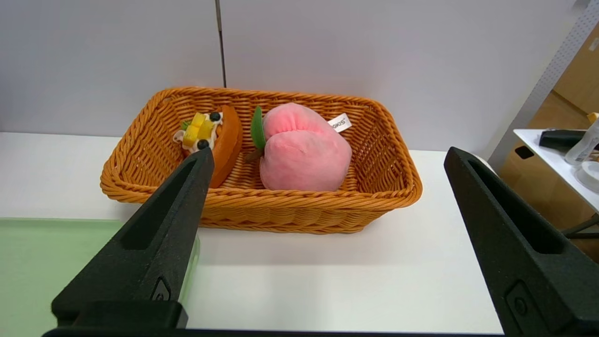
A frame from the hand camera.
What's the depth of the spot at pixel column 352, row 252 in this frame? Use meters. Just the number.
0.334
How far away from the viewer does the spot at pixel column 348, row 25 sit? Use meters. Just the number.
0.358
The spot at pixel column 318, row 33 is how far from the camera? Use meters. Just the number.
0.362
